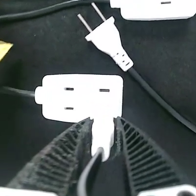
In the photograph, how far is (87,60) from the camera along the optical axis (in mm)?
177

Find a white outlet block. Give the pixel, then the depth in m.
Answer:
(80, 97), 0.158 m

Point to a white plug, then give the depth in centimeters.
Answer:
(102, 139), 12.3 centimeters

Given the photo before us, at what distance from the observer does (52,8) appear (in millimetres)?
169

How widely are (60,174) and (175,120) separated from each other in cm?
12.3

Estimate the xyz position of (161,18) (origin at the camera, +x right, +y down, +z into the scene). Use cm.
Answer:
(4.4, -5.6, 15.3)

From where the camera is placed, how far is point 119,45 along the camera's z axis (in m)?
0.165

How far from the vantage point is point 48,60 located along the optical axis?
181 mm

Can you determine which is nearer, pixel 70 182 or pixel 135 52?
pixel 70 182

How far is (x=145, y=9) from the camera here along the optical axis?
147 mm

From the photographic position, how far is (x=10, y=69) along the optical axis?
0.610 ft

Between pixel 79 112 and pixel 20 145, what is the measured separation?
7.7cm

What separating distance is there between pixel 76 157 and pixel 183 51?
0.393 ft

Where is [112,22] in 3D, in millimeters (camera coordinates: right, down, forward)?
(10, -54, 159)

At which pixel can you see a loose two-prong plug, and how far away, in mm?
(104, 38), 161 mm

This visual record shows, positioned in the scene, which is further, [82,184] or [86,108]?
[86,108]

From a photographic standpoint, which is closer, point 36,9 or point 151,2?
point 151,2

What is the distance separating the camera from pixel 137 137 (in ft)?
0.361

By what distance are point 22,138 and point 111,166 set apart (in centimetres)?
8.2

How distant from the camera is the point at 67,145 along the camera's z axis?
0.350 ft
